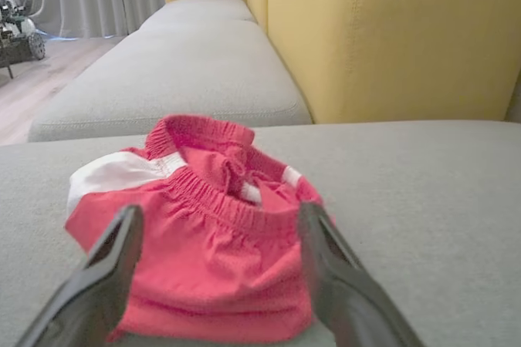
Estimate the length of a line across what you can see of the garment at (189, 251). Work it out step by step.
Physical size ≈ 15.1 cm
Edge pixels: (183, 338), (200, 117)
Size in pixels = √((200 − 183)² + (338 − 117)²) = 222 px
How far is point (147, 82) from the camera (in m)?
0.80
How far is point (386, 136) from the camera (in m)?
0.46
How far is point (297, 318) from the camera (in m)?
0.22
